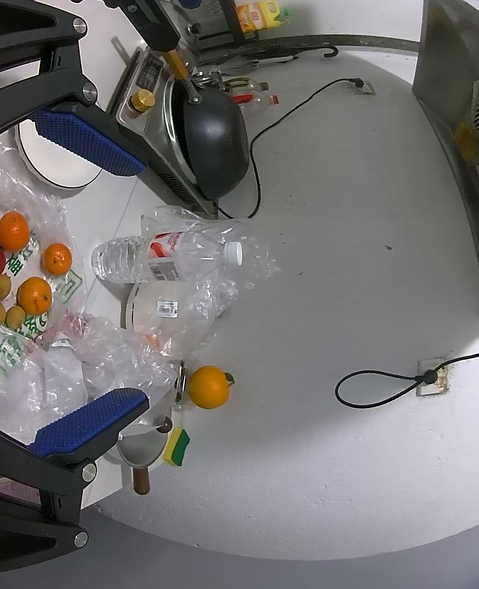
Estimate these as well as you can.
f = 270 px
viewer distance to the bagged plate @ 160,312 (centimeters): 44.9
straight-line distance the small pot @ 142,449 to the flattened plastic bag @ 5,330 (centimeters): 29.3
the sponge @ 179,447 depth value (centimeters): 56.6
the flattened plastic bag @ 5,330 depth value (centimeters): 21.6
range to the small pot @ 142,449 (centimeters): 38.3
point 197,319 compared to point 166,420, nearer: point 166,420
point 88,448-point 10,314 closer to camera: point 88,448
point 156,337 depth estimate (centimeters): 44.1
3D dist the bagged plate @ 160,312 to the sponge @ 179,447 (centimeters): 35.7
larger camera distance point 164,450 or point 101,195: point 164,450
